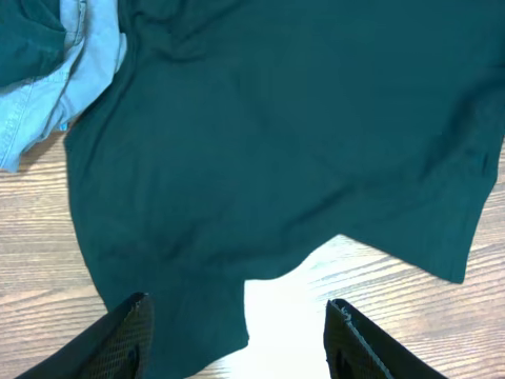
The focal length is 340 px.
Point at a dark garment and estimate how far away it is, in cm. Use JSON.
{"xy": [297, 121], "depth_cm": 47.8}
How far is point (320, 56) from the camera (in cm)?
48.8
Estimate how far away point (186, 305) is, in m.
0.443
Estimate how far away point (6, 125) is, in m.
0.360
